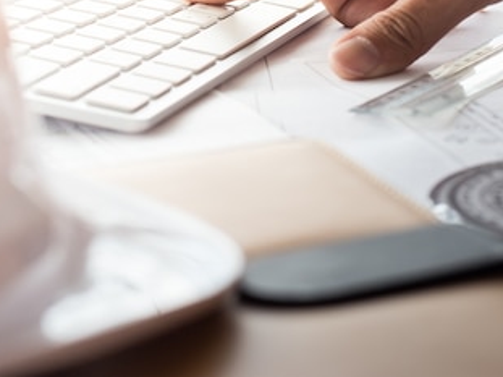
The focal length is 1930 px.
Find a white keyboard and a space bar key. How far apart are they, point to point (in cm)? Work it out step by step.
White keyboard: at (139, 33), depth ≈ 106.4 cm
Space bar key: at (238, 29), depth ≈ 110.0 cm
Difference in the image plane ≈ 5.3 cm
Depth difference = 110.0 - 106.4 = 3.6 cm
Straight-line distance = √(difference in the image plane² + depth difference²) = √(5.3² + 3.6²) = 6.4 cm
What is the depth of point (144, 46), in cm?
104.2
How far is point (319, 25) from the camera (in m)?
1.159
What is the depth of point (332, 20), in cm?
117.1
